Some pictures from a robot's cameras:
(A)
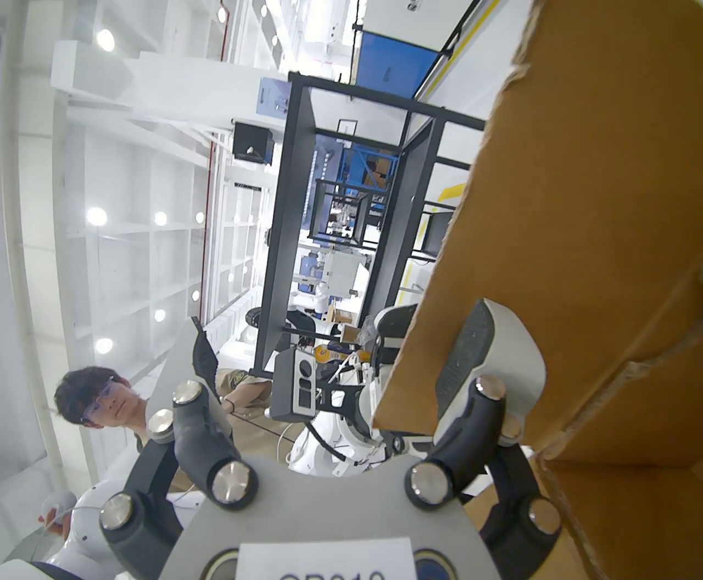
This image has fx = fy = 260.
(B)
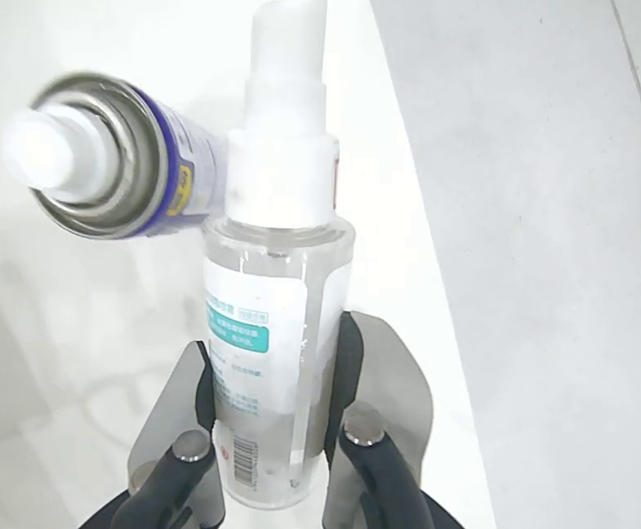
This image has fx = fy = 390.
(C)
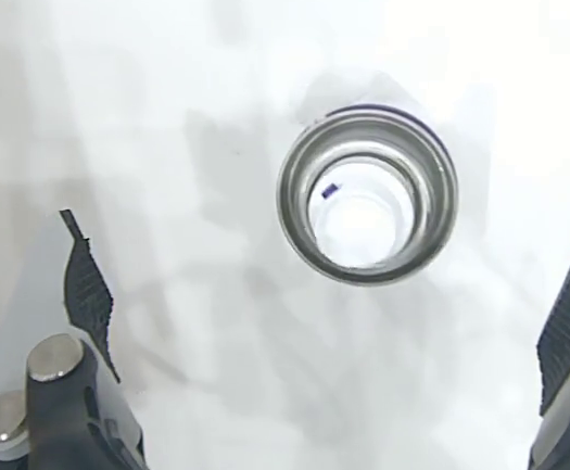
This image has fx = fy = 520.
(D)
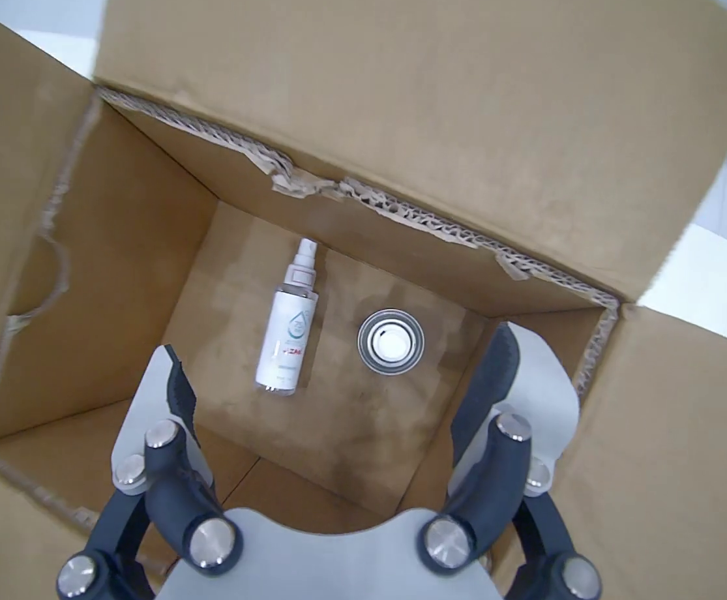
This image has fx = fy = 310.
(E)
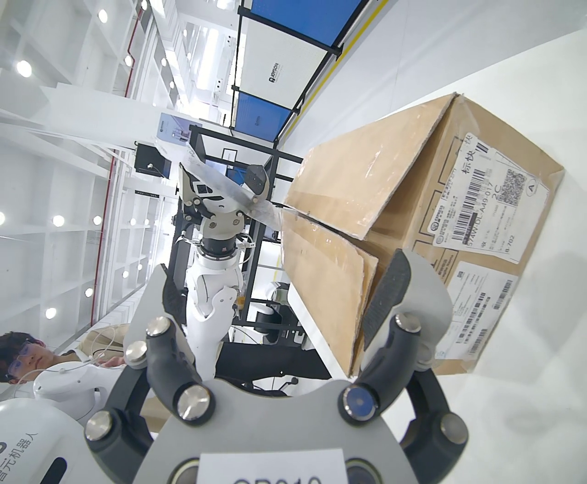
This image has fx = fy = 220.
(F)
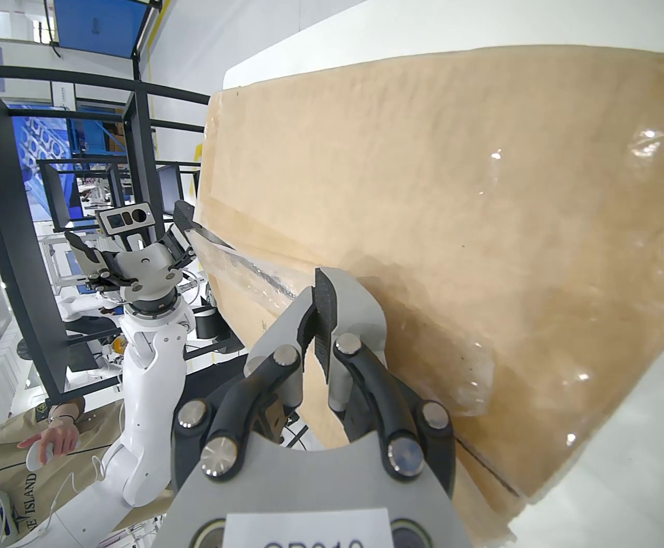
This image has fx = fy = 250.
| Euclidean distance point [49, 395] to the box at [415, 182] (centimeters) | 93.4 |
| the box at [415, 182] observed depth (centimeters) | 10.4 |
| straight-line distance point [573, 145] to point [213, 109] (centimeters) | 26.7 |
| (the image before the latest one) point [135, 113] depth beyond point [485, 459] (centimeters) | 313.5 |
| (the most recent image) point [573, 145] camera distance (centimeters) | 6.5 |
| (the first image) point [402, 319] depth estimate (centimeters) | 23.2 |
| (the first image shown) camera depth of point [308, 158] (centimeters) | 77.6 |
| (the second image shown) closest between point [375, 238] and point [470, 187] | point [375, 238] |
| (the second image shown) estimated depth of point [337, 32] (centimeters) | 18.7 |
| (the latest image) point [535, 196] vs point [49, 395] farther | point [49, 395] |
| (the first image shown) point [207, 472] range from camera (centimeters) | 6.0 |
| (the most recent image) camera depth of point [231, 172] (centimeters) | 22.1 |
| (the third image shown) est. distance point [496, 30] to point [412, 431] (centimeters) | 17.9 |
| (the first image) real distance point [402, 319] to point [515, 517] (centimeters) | 17.4 |
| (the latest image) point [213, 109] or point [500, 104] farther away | point [213, 109] |
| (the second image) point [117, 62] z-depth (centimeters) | 19.2 |
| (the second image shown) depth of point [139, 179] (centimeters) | 10.8 |
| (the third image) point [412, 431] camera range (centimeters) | 25.0 |
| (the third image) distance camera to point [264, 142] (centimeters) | 22.2 |
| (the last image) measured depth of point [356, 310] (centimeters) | 9.2 |
